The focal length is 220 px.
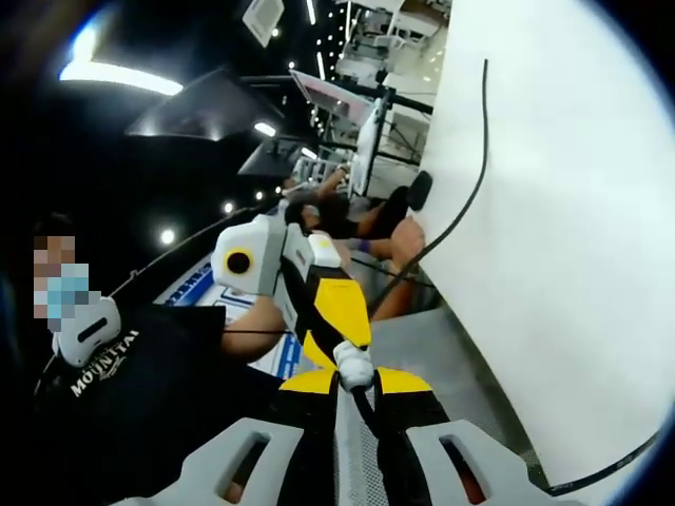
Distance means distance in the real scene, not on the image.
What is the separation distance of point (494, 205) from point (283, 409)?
310 mm

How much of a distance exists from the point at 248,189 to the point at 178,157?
1.572 meters

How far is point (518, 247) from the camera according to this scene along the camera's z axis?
194 millimetres

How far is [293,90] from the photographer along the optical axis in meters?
3.541

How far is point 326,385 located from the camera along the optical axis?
3.36 inches

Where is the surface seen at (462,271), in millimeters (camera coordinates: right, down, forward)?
(171, 14, 301)

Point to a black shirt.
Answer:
[138,381]

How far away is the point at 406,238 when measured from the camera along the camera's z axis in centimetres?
45.0

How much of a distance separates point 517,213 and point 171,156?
3.064 meters

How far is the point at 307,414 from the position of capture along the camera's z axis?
0.200 ft

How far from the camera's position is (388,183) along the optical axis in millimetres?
1572

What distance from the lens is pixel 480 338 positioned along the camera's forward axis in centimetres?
22.8

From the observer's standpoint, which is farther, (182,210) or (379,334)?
(182,210)

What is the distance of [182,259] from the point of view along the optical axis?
2095 mm

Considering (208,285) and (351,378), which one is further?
(208,285)

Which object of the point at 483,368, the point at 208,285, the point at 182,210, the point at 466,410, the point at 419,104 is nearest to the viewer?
the point at 466,410

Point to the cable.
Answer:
(368, 405)

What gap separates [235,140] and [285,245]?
3739 mm

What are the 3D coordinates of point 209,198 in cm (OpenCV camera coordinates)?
(-196.7, -90.2, 265.7)
